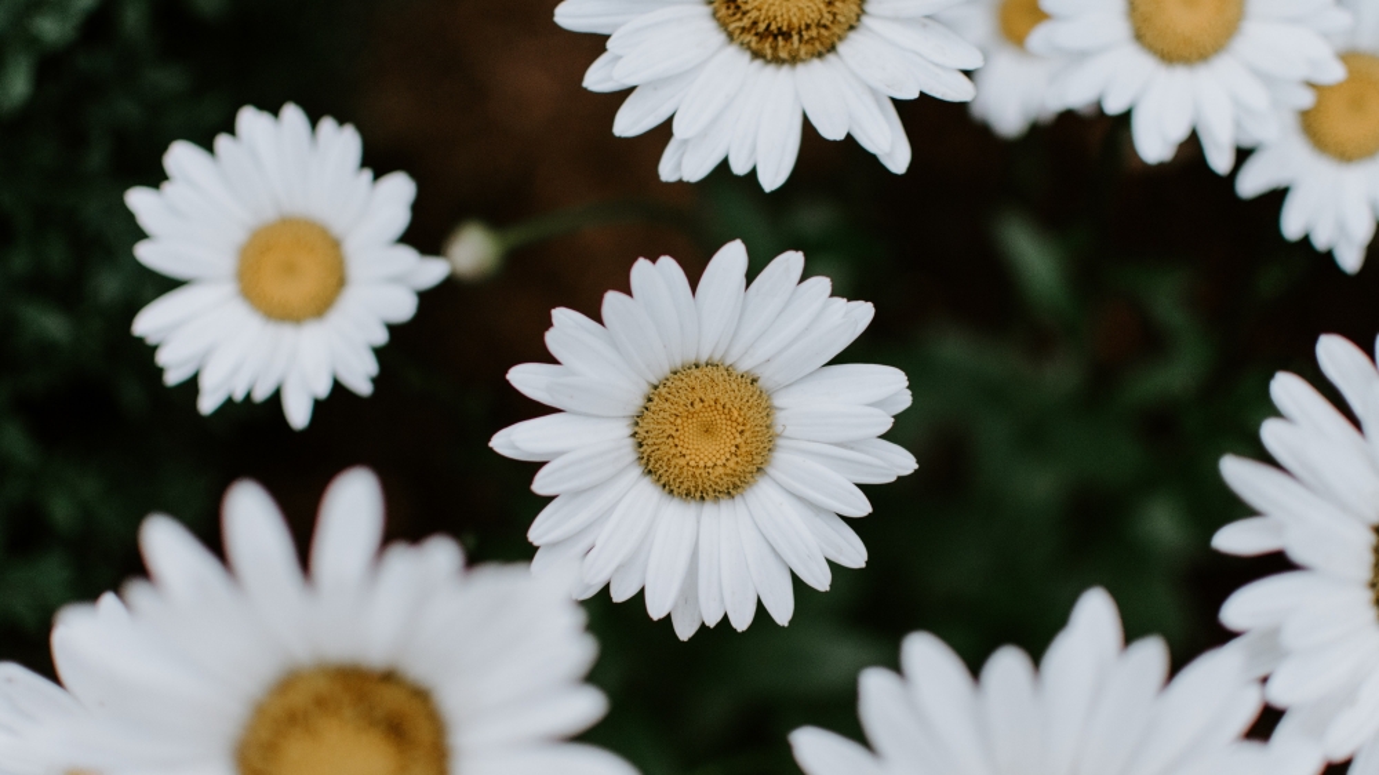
To fit around the yellow pollen disc at 705,432, the fingers should spread 20 mm.
In camera coordinates, the yellow pollen disc at 705,432 has a depth of 237 mm.
Measured across, the white daisy at 708,440 comes to 55 mm.
